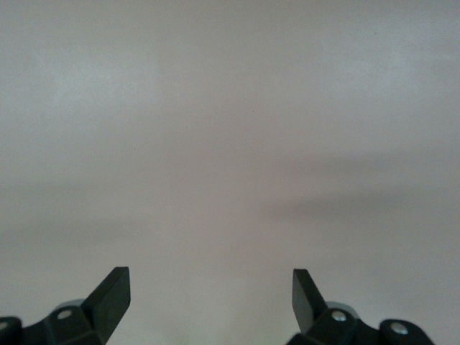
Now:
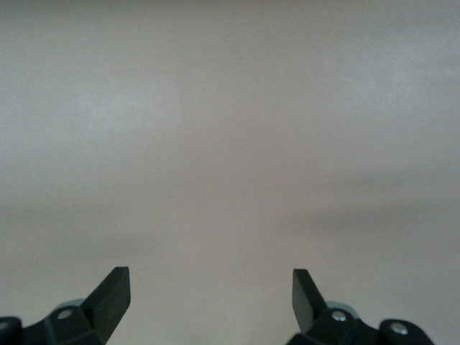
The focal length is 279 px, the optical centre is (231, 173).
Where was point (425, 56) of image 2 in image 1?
[423, 37]
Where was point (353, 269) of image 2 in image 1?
[336, 258]
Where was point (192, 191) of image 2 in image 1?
[171, 175]
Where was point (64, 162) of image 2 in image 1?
[25, 138]
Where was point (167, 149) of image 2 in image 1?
[143, 128]
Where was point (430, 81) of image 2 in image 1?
[427, 65]
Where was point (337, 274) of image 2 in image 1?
[320, 262]
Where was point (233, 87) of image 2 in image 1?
[218, 61]
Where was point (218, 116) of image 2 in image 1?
[201, 93]
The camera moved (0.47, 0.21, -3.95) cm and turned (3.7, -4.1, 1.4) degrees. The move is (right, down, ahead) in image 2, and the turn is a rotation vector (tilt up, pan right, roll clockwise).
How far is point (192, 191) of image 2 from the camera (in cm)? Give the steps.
Same point in image 1: (171, 175)
Lens distortion: small
Corrected for the turn = (171, 175) rotated by (-3.7, 4.1, -1.4) degrees = (192, 194)
Shift in y = 194 − 191 = 3 px, too small to triangulate
Depth by eye ≈ 56.3 cm
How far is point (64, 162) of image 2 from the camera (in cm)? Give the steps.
Same point in image 1: (25, 138)
Lens distortion: small
Corrected for the turn = (25, 138) rotated by (-3.7, 4.1, -1.4) degrees = (55, 162)
Shift in x = 55 − 64 = -9 px, too small to triangulate
Depth by eye ≈ 56.7 cm
